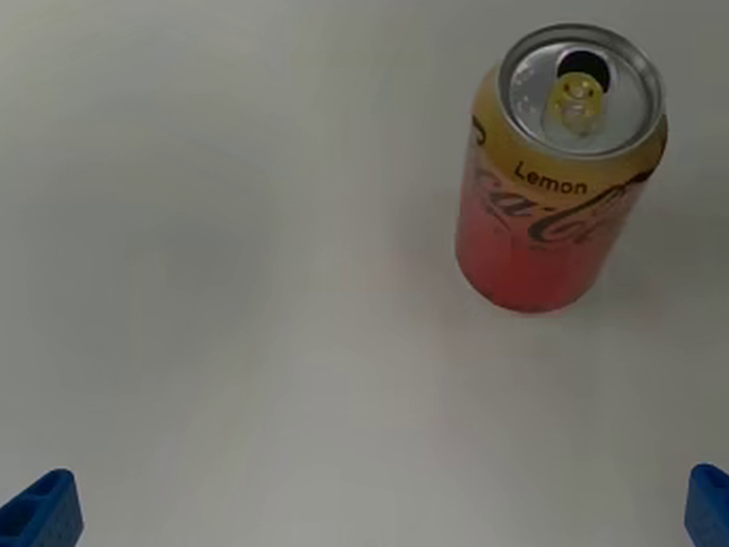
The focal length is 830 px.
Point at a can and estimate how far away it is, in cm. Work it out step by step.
Position in the image: (556, 153)
Edge pixels: (470, 121), (630, 209)
Apparent size = √((630 - 470)² + (209 - 121)²) = 183 px
Physical size ≈ 6.3 cm
Depth = focal length × physical size / apparent size = 830 × 6.3 / 183 = 28.6 cm
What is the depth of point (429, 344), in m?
0.360
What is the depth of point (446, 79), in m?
0.422
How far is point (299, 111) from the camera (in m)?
0.414
